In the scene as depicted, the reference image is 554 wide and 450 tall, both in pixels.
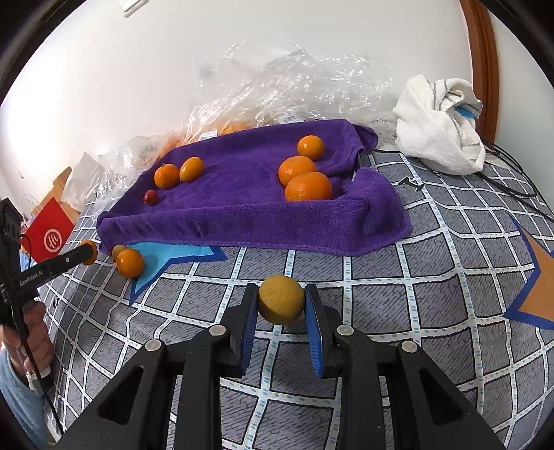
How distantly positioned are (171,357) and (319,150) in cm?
25.1

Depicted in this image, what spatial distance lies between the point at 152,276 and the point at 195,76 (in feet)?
1.518

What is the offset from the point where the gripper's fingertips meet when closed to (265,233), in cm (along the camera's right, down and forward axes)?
(-1.4, -3.8, 3.9)

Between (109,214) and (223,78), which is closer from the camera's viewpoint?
(109,214)

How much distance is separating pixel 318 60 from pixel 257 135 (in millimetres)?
233

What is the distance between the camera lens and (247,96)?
0.370 metres

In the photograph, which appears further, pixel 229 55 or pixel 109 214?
pixel 229 55

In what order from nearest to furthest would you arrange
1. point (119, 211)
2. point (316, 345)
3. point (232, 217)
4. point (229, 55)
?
point (316, 345) → point (232, 217) → point (119, 211) → point (229, 55)

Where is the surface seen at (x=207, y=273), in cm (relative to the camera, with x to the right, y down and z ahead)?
(-6.2, 3.3, 17.0)

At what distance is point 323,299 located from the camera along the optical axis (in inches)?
5.17

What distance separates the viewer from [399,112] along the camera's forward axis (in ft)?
0.796

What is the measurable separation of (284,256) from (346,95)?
340mm

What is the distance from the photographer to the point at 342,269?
0.475ft

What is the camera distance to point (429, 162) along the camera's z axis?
0.202 m

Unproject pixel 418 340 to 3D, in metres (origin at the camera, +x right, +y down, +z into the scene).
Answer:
(0.079, 0.061, 0.094)

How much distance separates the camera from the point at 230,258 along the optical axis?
177 millimetres

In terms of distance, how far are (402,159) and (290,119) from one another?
0.194 meters

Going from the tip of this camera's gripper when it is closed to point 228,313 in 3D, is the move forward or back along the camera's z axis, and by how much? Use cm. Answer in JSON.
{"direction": "back", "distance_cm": 4.0}

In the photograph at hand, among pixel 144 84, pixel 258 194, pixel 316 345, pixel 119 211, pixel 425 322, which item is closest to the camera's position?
pixel 316 345

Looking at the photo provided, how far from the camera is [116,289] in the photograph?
0.582 feet

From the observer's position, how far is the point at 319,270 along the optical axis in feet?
0.490

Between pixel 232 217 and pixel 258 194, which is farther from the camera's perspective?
pixel 258 194

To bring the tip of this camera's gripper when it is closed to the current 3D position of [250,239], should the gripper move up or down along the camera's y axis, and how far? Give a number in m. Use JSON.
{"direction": "up", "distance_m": 0.033}

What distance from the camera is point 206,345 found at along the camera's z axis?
6.8 cm

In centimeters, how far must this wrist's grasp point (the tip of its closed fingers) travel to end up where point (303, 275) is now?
2.6

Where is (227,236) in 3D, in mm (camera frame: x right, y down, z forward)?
(-46, 1, 179)

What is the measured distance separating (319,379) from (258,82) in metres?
0.472
